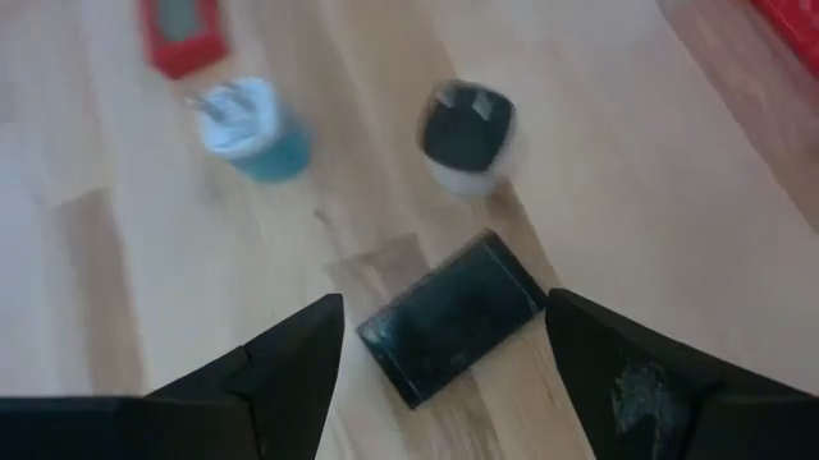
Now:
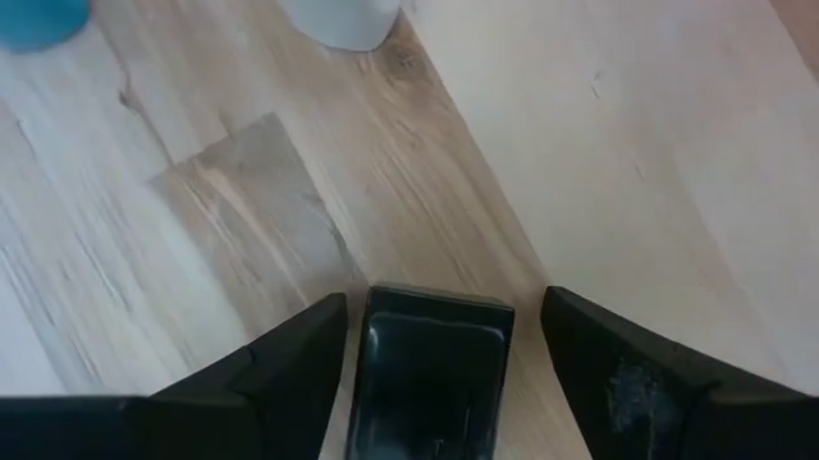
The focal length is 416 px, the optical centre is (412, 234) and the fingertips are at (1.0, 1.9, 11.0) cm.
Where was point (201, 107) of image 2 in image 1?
[367, 225]
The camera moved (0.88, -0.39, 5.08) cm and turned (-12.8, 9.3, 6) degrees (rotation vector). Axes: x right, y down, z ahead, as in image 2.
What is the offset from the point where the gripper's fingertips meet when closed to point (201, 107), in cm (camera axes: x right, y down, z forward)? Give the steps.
Match in image 1: (367, 225)
Lens distortion: small
With the camera's turn undone = (367, 225) rotated by (12.8, -9.3, -6) degrees = (288, 137)
Parallax in x = 288 - 201 = 87 px
Pixels from centre = 288 - 412 = -124 px
Depth = (focal length * move right - pixels from centre * move ahead) / parallax = (416 * 0.88 - (-124) * 5.08) / 87 = (366.08 - (-629.92)) / 87 = 996 / 87 = 11.4 cm
Right of the camera = (x - centre x) * depth / focal length = (201 - 412) * 11.4 / 416 = -5.8 cm
Down from the camera = (y - centre y) * depth / focal length = (107 - 234) * 11.4 / 416 = -3.5 cm
Offset = (right, down, depth) - fingertips = (-5.8, -3.5, 11.4) - (1.0, 1.9, 11.0) = (-6.8, -5.4, 0.4) cm
Between the fingers? no
